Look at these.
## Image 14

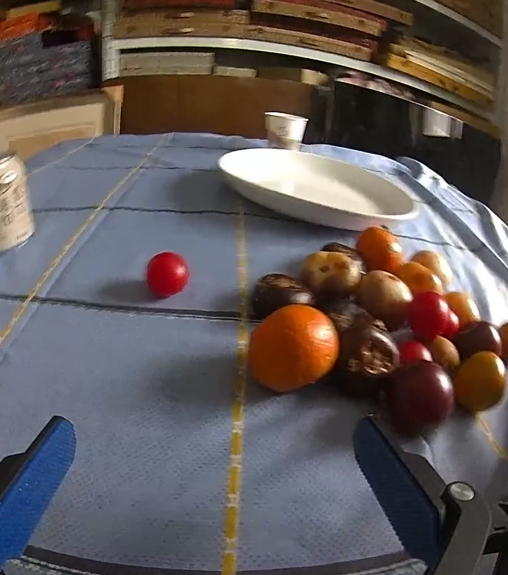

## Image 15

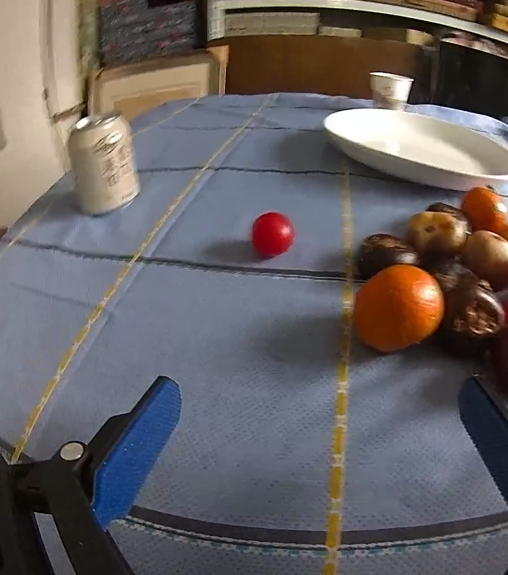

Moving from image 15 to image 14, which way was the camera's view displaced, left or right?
right

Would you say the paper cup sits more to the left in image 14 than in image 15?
yes

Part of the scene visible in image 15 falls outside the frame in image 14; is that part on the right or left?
left

